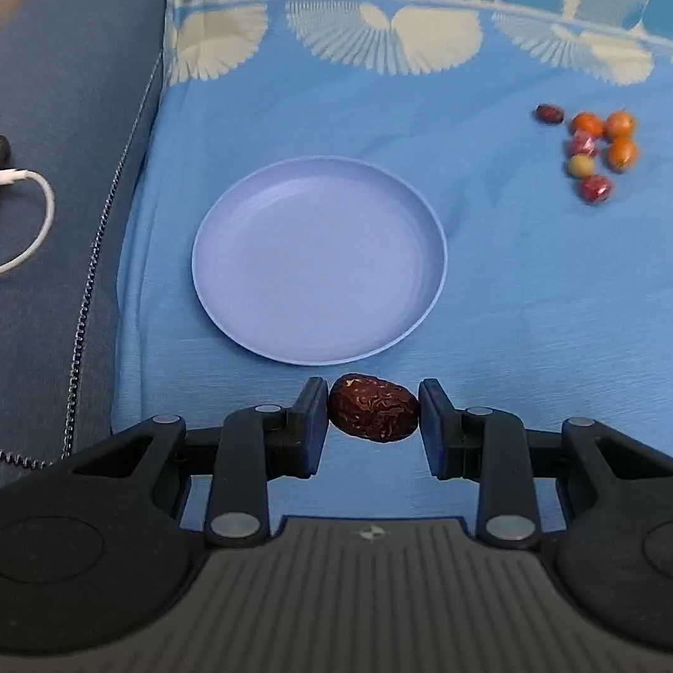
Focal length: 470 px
Does a 4.3 inches opening suffice to grasp the plate across its width? (yes/no)
no
distance from camera to the blue armrest? (Unit: inches)
10.1
How distant is the date located at (372,414) from the blue cloth located at (547,284)? (Unit: inches)
11.5
